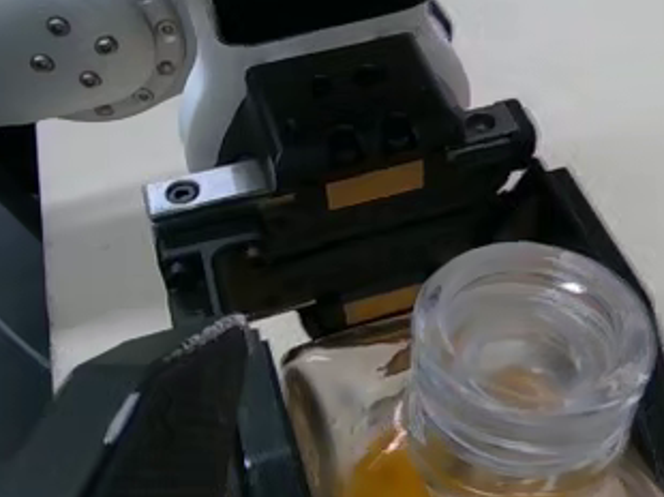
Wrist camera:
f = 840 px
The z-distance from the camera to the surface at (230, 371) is 0.097 m.
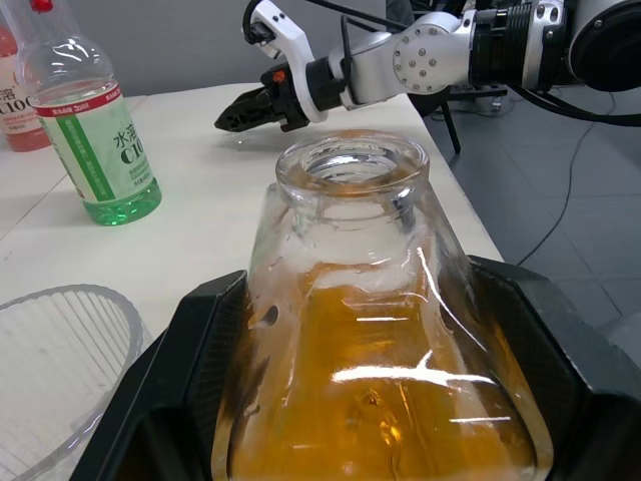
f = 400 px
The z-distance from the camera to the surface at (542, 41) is 0.286 m.
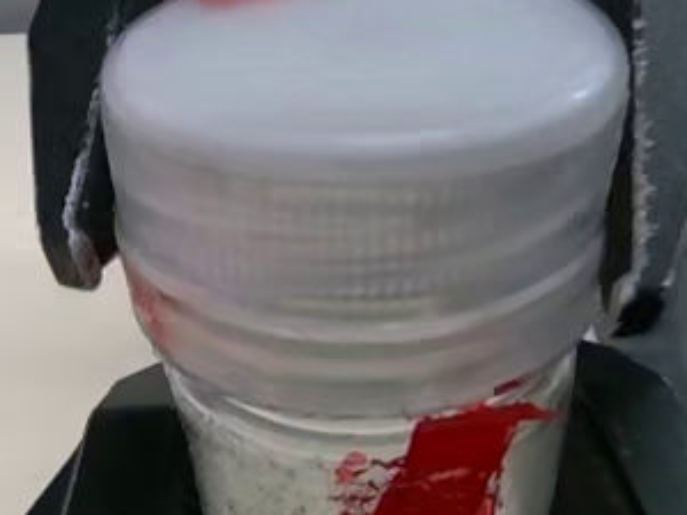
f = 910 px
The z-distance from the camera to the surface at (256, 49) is 0.063 m.
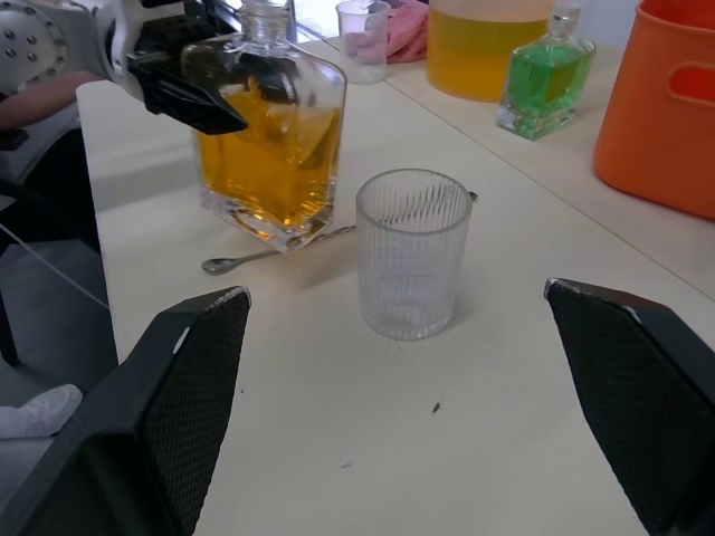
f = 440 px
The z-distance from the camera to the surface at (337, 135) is 0.291 m.
